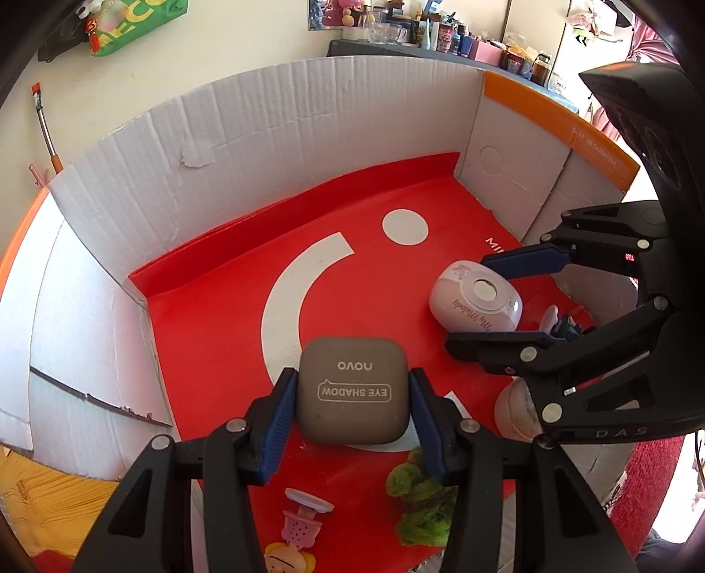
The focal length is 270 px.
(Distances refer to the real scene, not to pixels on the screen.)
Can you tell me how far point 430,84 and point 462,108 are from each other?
3.8 centimetres

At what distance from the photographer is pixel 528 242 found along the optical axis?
0.173 metres

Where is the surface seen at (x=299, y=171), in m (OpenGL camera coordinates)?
(-0.031, 0.077, -0.141)

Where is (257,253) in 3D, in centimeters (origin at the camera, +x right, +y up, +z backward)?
(-5.9, 3.3, -15.9)

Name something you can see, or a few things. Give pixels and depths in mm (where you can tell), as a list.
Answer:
- small pink-and-yellow figurine (295,538)
- cardboard box (132,176)
- grey-brown eyeshadow case (353,390): 104 mm

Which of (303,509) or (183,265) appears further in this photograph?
(183,265)

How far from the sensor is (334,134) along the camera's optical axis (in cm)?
13.2

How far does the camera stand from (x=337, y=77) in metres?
0.104

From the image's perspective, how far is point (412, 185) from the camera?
0.190m

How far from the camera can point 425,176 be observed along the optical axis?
0.625 feet

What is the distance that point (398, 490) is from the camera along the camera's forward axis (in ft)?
0.251

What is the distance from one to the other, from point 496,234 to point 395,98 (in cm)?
11.9

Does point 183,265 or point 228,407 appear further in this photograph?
point 183,265

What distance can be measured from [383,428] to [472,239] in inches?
5.52

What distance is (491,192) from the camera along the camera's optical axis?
0.182 m

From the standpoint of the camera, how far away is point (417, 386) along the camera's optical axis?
0.100 m

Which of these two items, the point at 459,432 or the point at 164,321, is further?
the point at 164,321

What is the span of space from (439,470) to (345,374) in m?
0.055
